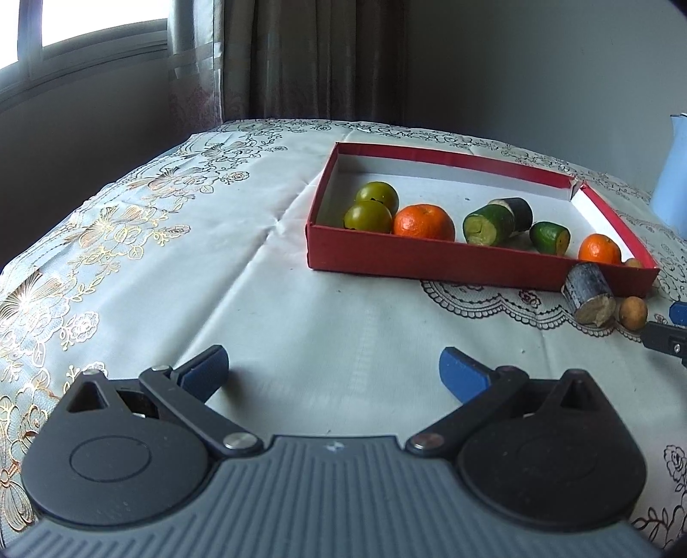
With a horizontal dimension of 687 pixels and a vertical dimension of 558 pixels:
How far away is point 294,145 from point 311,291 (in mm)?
316

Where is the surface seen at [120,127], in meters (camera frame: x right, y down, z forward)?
(-0.501, -0.340, 0.569)

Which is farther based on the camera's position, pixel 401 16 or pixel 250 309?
pixel 401 16

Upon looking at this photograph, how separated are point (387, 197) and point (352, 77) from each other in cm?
81.6

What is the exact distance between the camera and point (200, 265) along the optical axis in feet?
0.702

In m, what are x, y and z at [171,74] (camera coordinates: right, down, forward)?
(-0.386, -0.470, 0.580)

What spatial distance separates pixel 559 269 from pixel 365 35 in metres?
1.112

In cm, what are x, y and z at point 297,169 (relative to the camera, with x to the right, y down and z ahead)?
(-4.3, -11.9, 35.6)

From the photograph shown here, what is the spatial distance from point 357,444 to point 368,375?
0.294ft

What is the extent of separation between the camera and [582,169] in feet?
1.626

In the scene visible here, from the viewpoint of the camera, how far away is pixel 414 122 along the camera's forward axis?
119.7 cm

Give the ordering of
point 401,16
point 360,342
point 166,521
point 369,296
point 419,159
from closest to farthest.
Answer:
point 166,521 → point 360,342 → point 369,296 → point 419,159 → point 401,16

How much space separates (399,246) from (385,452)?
0.468 ft

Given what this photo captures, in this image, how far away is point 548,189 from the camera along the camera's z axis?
12.65 inches

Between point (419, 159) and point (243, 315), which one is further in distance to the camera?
point (419, 159)

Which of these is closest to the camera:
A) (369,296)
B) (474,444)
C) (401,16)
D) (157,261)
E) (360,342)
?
(474,444)

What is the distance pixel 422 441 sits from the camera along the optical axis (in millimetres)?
60

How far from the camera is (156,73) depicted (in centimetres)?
57.4

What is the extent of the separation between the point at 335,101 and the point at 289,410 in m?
0.926

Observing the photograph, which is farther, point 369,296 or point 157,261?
point 157,261

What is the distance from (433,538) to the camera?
35 millimetres

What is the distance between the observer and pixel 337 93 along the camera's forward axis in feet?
2.785

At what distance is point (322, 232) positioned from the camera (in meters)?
0.190
